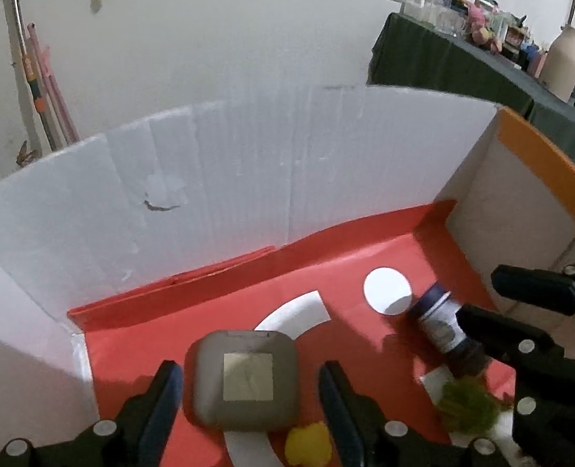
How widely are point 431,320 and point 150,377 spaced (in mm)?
152

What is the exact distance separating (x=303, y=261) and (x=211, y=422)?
10.3 cm

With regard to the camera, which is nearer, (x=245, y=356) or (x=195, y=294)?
(x=245, y=356)

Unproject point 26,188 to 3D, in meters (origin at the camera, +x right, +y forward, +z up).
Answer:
(-0.090, 0.083, 0.021)

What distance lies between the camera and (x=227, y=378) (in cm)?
12.6

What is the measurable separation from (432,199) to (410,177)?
0.119 ft

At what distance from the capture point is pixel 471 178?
0.643 ft

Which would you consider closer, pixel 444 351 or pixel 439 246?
pixel 444 351

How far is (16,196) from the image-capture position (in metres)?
0.08

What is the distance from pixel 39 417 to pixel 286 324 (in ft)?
0.43

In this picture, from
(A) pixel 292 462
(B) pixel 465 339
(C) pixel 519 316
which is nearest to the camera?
(A) pixel 292 462

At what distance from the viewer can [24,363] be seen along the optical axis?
0.280 ft

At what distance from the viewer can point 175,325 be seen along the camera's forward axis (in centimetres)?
15.9

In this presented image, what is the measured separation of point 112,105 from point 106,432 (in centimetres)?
117.2

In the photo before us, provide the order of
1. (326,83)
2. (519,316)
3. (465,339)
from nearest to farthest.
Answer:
(465,339), (519,316), (326,83)

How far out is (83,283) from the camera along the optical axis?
125 mm

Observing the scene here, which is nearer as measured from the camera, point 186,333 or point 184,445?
point 184,445

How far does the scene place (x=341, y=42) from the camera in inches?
40.47

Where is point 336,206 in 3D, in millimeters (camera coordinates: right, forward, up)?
(26, 170, 15)

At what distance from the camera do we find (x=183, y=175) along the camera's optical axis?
12.0 cm

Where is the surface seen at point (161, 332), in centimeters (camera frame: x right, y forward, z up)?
(-6.8, 15.5, -5.3)

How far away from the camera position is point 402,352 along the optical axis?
16.2 centimetres

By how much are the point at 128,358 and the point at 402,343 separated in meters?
0.15
